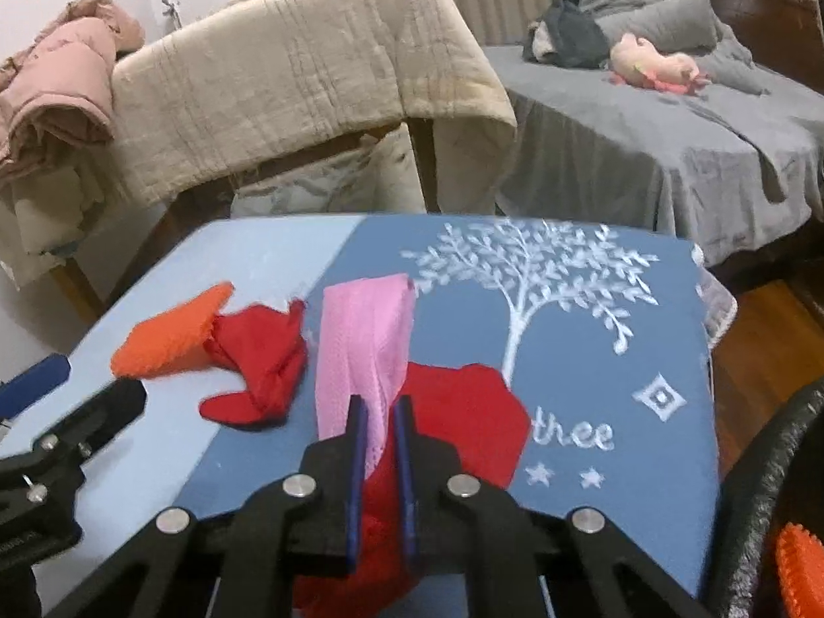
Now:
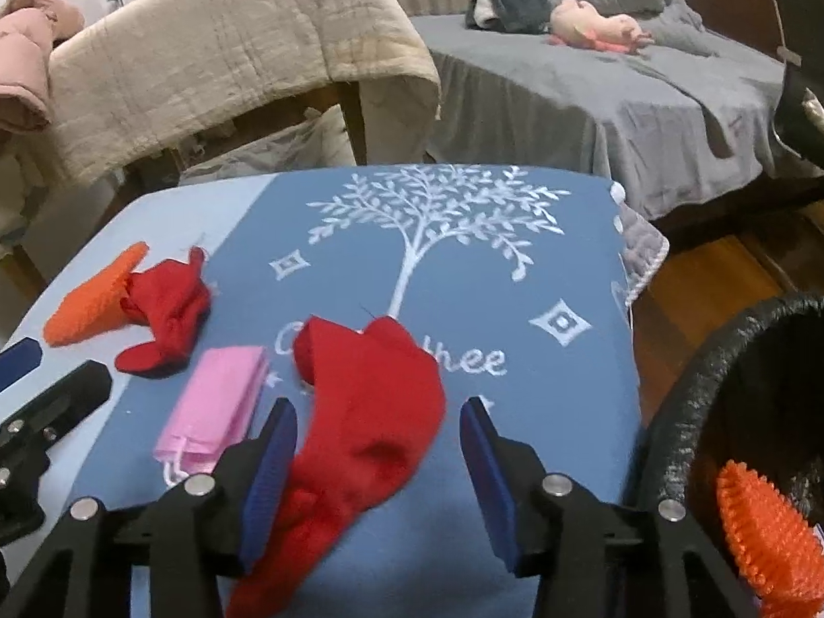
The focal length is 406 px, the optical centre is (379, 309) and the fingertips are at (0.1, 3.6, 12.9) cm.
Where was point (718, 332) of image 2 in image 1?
[788, 404]
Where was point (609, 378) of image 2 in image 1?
[699, 454]
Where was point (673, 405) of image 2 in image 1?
[751, 476]
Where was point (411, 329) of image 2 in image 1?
[522, 399]
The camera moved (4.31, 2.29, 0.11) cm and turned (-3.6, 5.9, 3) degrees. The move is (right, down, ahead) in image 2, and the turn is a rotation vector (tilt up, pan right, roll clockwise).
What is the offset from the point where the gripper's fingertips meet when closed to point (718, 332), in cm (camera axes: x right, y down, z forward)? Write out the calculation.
Match in image 1: (788, 404)
Lens distortion: too large to triangulate
Depth by eye ≈ 16.2 cm
Right of the camera ≈ 18.4 cm
Down from the camera ≈ 1.2 cm
Offset = (right, down, depth) - fingertips = (18.4, 1.2, 16.2) - (0.1, 3.6, 12.9) = (18.3, -2.4, 3.3) cm
If I closed now, would that point be between the fingertips? no
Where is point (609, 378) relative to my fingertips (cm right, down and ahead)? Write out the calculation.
Match in image 1: (699, 454)
Lens distortion: too large to triangulate
Depth by eye ≈ 17.5 cm
Right of the camera ≈ 11.3 cm
Down from the camera ≈ 3.4 cm
Offset = (right, down, depth) - fingertips = (11.3, 3.4, 17.5) - (0.1, 3.6, 12.9) = (11.2, -0.2, 4.6) cm
If I closed now, would that point be between the fingertips? no
